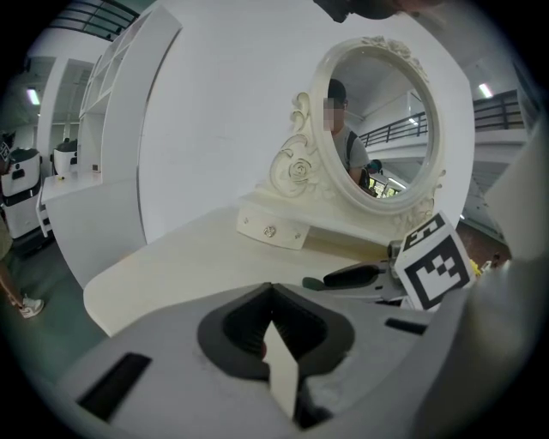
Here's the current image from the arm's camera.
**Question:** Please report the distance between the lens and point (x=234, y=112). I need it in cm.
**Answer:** about 39 cm

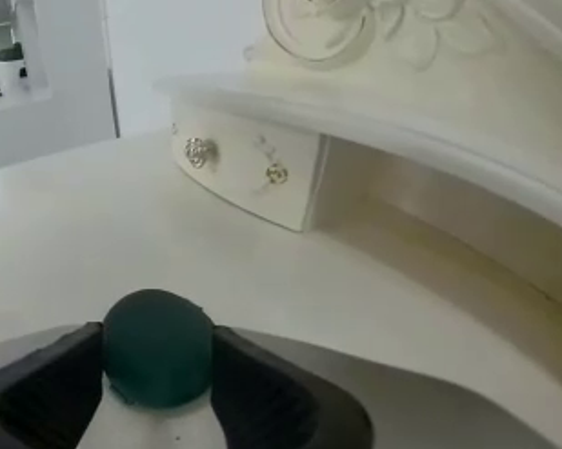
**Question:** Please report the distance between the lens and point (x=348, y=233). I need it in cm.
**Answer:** about 22 cm

